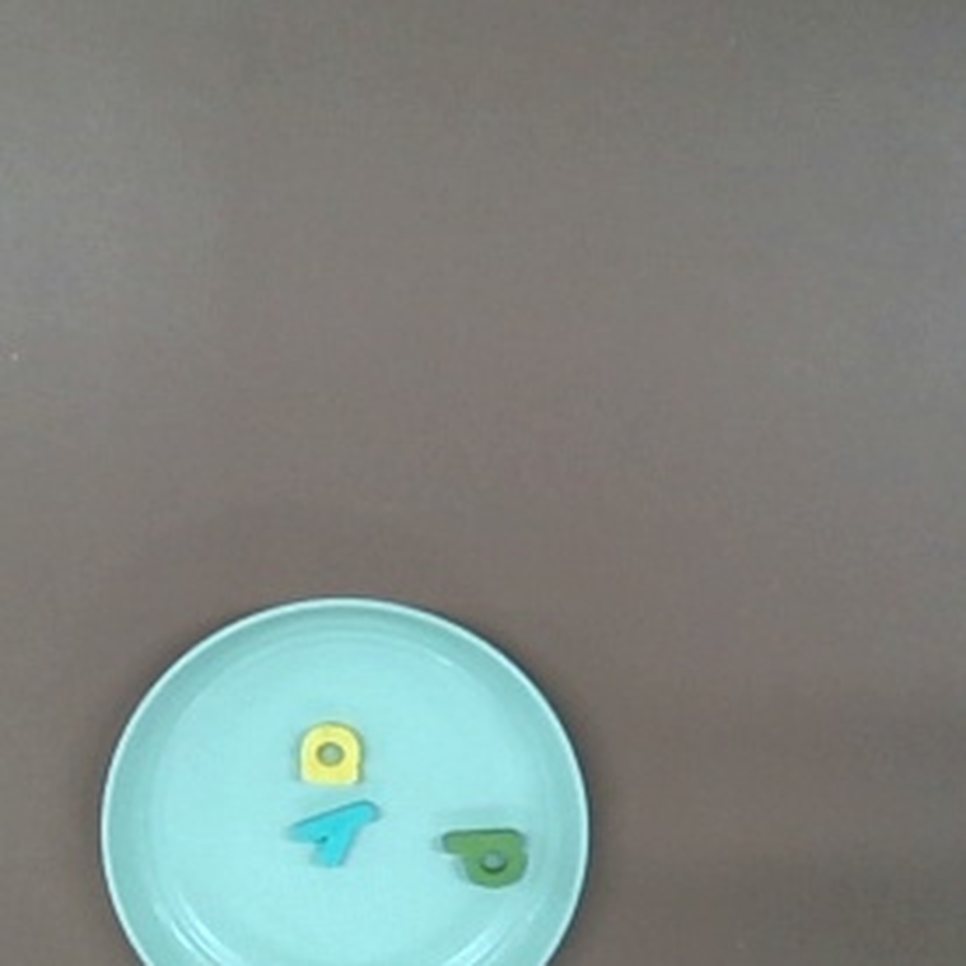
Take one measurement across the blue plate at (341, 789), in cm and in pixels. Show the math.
Actual size ≈ 19.8 cm
Edges: (103, 831), (586, 831)
Apparent size = 586 - 103 = 483 px
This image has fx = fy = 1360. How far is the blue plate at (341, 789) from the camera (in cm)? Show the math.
Depth = focal length * actual size / apparent size = 1360 * 19.8 / 483 = 55.8 cm
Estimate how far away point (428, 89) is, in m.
0.530
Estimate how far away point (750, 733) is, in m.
0.569
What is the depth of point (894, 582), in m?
0.559
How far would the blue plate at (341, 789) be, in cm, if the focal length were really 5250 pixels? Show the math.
Depth = focal length * actual size / apparent size = 5250 * 19.8 / 483 = 215.2 cm
